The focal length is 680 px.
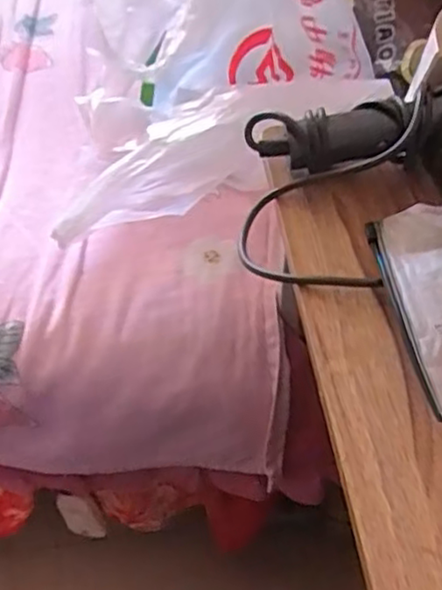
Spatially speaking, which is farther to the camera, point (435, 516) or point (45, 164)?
point (45, 164)

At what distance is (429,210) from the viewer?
0.469 m

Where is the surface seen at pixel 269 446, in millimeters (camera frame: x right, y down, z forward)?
(50, 157, 690)

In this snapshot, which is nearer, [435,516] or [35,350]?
[435,516]

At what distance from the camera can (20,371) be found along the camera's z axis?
0.658m

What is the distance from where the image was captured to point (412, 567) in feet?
1.073

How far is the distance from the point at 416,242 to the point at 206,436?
33.9 cm

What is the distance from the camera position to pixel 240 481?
742 millimetres

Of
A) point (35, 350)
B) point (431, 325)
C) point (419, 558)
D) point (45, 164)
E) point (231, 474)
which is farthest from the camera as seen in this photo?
point (45, 164)

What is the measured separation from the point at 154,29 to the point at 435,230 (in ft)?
1.719

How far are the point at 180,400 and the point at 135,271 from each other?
5.50 inches

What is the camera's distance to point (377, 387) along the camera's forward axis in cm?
39.9

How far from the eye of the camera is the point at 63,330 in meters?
0.662

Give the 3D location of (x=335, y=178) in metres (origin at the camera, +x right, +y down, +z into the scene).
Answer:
(0.083, -0.084, 0.499)

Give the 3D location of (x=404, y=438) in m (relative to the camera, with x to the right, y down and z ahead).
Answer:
(0.103, 0.081, 0.375)

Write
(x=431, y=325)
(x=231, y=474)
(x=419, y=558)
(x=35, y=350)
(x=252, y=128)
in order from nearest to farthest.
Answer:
(x=419, y=558), (x=431, y=325), (x=252, y=128), (x=35, y=350), (x=231, y=474)

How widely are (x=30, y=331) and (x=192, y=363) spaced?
16.0cm

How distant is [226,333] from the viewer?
658 mm

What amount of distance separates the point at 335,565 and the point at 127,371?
2.092 feet

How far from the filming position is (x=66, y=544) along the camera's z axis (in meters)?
1.097

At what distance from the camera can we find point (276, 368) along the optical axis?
0.670m

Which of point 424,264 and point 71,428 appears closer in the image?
point 424,264

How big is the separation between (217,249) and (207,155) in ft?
0.320
